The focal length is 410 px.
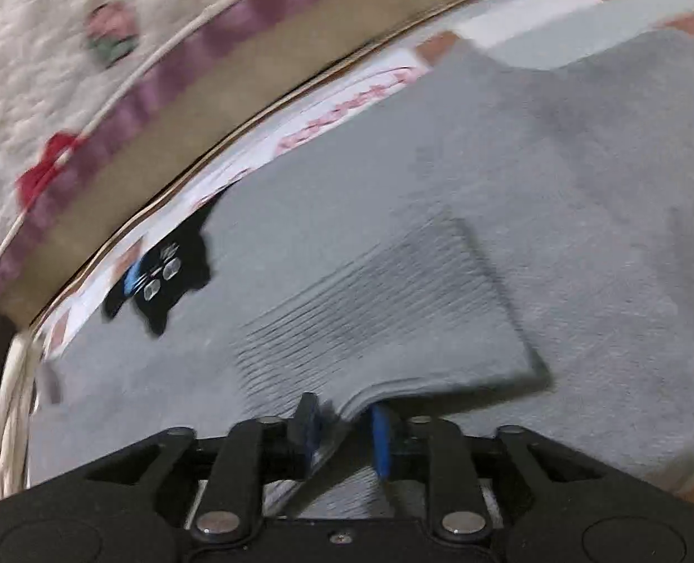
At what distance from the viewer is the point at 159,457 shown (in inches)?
2.97

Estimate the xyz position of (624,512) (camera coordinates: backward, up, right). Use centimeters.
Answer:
(-4.9, -3.6, 4.6)

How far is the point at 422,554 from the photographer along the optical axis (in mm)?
48

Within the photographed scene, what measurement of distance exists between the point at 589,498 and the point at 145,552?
0.228ft

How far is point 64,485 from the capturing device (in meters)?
0.054

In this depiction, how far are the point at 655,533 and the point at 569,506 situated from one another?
17 mm

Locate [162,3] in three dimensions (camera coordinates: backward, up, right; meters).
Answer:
(-0.317, 0.280, -0.178)

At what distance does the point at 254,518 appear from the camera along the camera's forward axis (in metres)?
0.055

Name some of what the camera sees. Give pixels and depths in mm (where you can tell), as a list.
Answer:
- quilted bedspread (39, 63): 323 mm
- ribbed cuff (390, 313)
- sweater (624, 191)

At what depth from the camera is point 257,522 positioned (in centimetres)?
5.4

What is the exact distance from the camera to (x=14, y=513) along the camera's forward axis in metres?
0.043

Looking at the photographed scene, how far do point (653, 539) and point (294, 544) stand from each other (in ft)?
0.182

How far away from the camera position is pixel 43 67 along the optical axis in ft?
1.072

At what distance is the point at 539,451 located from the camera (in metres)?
0.078

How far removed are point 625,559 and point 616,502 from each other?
0.044 feet
